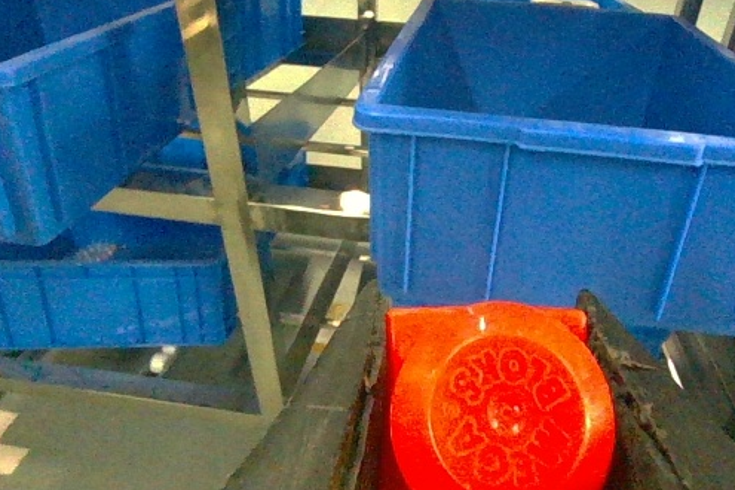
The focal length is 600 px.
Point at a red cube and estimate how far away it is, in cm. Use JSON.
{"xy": [495, 404], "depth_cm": 7.3}
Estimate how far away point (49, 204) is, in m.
0.540
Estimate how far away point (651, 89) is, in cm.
86.6
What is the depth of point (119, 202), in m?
0.668
